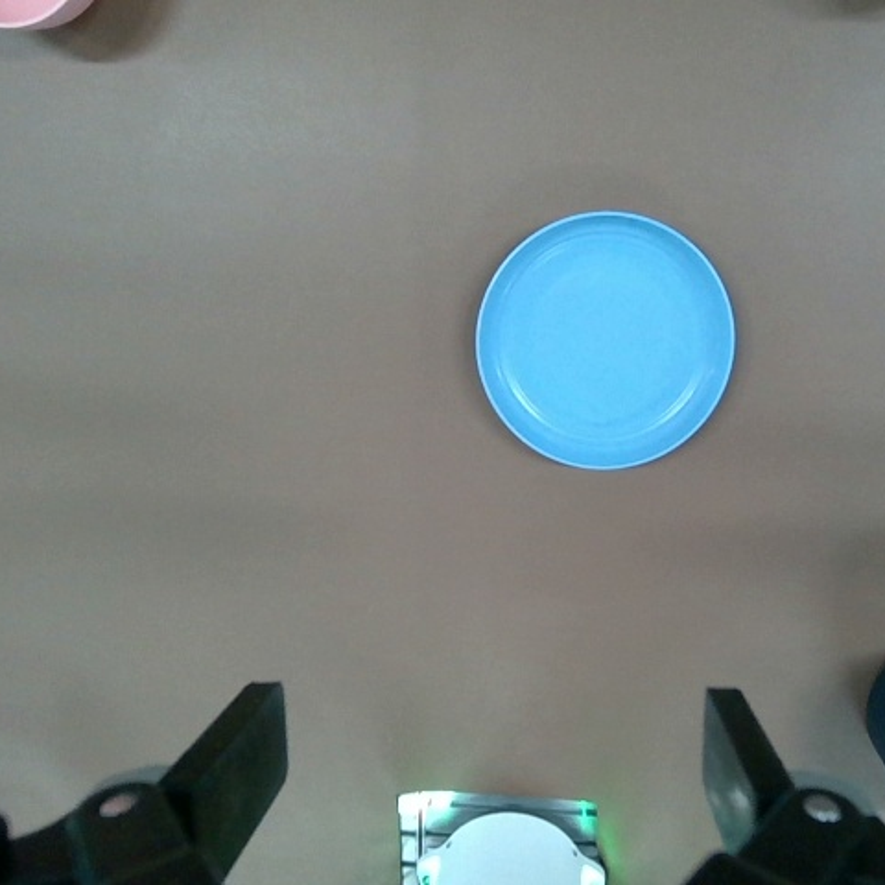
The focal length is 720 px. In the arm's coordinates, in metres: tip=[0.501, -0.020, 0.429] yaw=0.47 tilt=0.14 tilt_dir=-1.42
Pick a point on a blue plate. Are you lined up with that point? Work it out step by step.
Blue plate: at (607, 332)
Where the gripper would land: (553, 389)
Gap right in the image ≈ 0.044 m
Gap up in the image ≈ 0.044 m
Image right, in the arm's axes = (cos(yaw), sin(yaw)) = (cos(0.47), sin(0.47)) = (0.892, 0.453)
Image up, in the arm's axes = (-sin(yaw), cos(yaw)) = (-0.453, 0.892)
Move = gap right * image right + gap up * image up = 0.044 * (0.892, 0.453) + 0.044 * (-0.453, 0.892) = (0.019, 0.059) m
Target = tip + move = (0.501, -0.020) + (0.019, 0.059) = (0.520, 0.039) m
Length of the move = sqrt(0.019^2 + 0.059^2) = 0.062 m
Lined up (within 0.02 m)? 0.062 >= 0.02, so no
